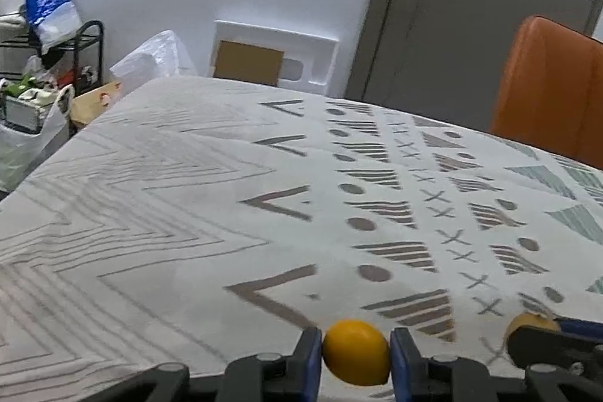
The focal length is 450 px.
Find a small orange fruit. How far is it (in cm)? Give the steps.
Location: (355, 347)
Edges: (356, 320), (356, 384)
Span in pixels = 384 - 320 = 64 px
Actual span ~ 2.0 cm
Depth = focal length * actual span / span in pixels = 450 * 2.0 / 64 = 14.1 cm
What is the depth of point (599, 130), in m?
0.77
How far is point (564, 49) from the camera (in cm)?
68.7
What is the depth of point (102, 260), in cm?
19.9
